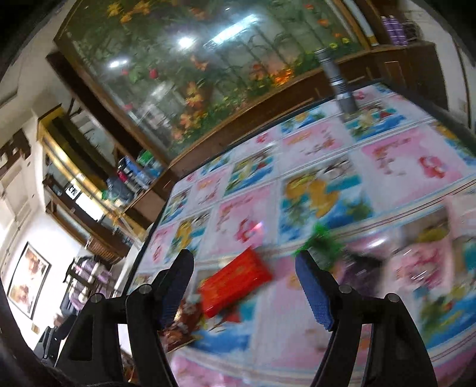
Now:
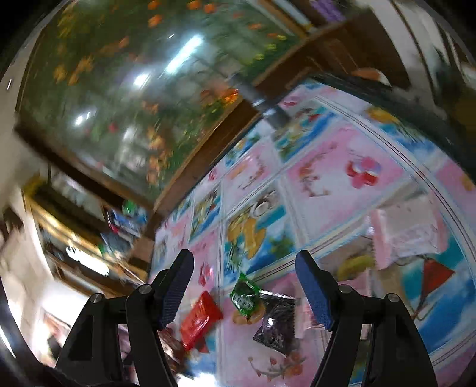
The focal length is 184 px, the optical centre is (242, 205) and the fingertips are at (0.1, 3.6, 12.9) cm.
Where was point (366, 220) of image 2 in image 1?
[439, 202]
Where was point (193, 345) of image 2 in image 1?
[217, 310]
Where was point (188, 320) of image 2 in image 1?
[214, 280]
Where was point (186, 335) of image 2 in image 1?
[207, 297]
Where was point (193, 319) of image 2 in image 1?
[223, 279]
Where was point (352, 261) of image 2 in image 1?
[430, 231]
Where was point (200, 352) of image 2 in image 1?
[227, 321]
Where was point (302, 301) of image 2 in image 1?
[390, 260]
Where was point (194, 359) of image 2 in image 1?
[215, 329]
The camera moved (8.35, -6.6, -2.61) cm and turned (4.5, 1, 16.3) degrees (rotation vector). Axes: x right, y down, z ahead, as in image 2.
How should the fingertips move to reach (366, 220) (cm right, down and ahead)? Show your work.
In image 1: (439, 202)
Lens distortion: too large to triangulate
Depth ≈ 14.0 cm
Right of the camera ≈ 11.4 cm
Down from the camera ≈ 1.4 cm
From the fingertips = (right, down, depth) - fingertips = (11.4, 1.4, 14.0) - (0.1, 3.6, 12.9) = (11.3, -2.2, 1.1) cm
Between the fingers? no
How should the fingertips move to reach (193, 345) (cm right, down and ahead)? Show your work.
In image 1: (217, 310)
Lens distortion: too large to triangulate
Depth ≈ 21.5 cm
Right of the camera ≈ -7.6 cm
Down from the camera ≈ 21.7 cm
From the fingertips = (right, down, depth) - fingertips = (-7.6, 21.7, 21.5) - (0.1, 3.6, 12.9) = (-7.7, 18.1, 8.6) cm
Between the fingers? no
